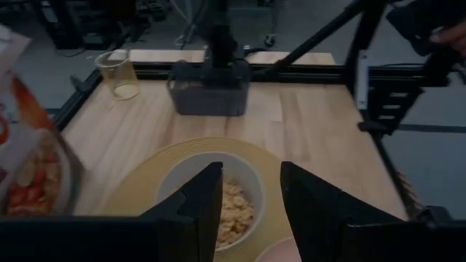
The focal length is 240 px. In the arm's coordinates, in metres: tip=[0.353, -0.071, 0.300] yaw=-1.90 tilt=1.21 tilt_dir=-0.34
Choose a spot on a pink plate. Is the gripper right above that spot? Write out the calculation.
Pink plate: pixel (285, 250)
Going straight down, the gripper lands: below the picture
Offset right in the picture ~ 0.073 m
Offset up in the picture ~ 0.087 m
Picture right, in the arm's axes = (cos(yaw), sin(yaw)) = (cos(-1.90), sin(-1.90)) = (-0.323, -0.946)
Picture up, in the arm's axes = (-sin(yaw), cos(yaw)) = (0.946, -0.323)
Move = offset right * picture right + offset up * picture up = 0.073 * (-0.323, -0.946) + 0.087 * (0.946, -0.323) = (0.059, -0.097) m
Goal = tip + move = (0.353, -0.071) + (0.059, -0.097) = (0.412, -0.168) m
Length of the move = sqrt(0.059**2 + (-0.097)**2) = 0.114 m
Lined up (within 0.02 m)? 0.114 >= 0.02, so no
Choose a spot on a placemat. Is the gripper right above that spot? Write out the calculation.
Placemat: pixel (132, 200)
Going straight down, the gripper lands: below the picture
Offset right in the picture ~ -0.196 m
Offset up in the picture ~ 0.174 m
Picture right, in the arm's axes = (cos(yaw), sin(yaw)) = (cos(-1.90), sin(-1.90)) = (-0.323, -0.946)
Picture up, in the arm's axes = (-sin(yaw), cos(yaw)) = (0.946, -0.323)
Move = offset right * picture right + offset up * picture up = -0.196 * (-0.323, -0.946) + 0.174 * (0.946, -0.323) = (0.228, 0.129) m
Goal = tip + move = (0.353, -0.071) + (0.228, 0.129) = (0.581, 0.058) m
Length of the move = sqrt(0.228**2 + 0.129**2) = 0.262 m
Lined up (within 0.02 m)? 0.262 >= 0.02, so no
